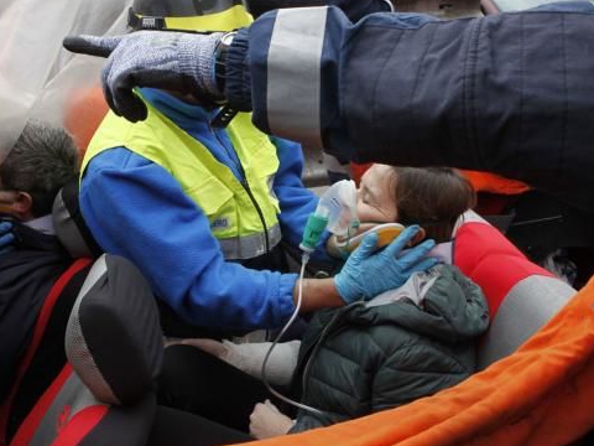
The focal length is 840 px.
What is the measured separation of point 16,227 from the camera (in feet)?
7.67

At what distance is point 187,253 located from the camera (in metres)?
2.28

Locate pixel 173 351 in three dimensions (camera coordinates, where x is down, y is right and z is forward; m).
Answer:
(0.36, -0.35, 2.36)

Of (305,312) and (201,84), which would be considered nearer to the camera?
(201,84)

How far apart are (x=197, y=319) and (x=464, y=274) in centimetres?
75

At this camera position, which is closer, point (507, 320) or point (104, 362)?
point (104, 362)

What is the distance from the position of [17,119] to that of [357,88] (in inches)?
62.0

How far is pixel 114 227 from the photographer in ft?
7.32

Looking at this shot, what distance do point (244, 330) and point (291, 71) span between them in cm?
140

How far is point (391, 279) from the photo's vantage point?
2250 mm

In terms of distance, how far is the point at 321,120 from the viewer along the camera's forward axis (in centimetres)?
120

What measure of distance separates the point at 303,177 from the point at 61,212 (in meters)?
1.87

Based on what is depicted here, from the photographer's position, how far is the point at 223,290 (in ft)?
7.61

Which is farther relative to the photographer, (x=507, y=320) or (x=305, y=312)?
(x=305, y=312)

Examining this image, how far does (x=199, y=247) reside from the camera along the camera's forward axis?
2.32m

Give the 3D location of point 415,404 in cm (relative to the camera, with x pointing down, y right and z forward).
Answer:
(31, 20, 149)

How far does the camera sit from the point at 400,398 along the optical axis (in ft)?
6.51

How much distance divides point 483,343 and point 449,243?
14.8 inches

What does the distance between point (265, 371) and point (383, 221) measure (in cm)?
54

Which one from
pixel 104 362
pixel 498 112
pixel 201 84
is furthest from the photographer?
pixel 104 362

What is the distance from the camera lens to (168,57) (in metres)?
1.39

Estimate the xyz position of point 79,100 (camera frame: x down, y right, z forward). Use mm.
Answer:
(-415, -740, 2804)

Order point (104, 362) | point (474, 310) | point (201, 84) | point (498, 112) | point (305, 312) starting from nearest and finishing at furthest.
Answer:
point (498, 112), point (201, 84), point (104, 362), point (474, 310), point (305, 312)
